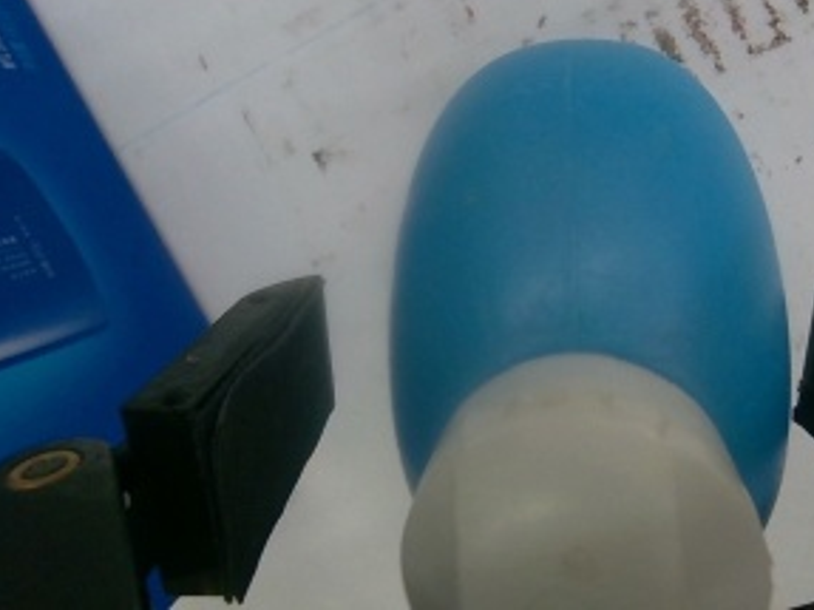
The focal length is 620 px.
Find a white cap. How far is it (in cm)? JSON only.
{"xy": [588, 512], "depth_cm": 4.1}
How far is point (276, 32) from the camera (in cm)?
23.0
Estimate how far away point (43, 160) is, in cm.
21.6
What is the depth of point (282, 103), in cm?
23.7
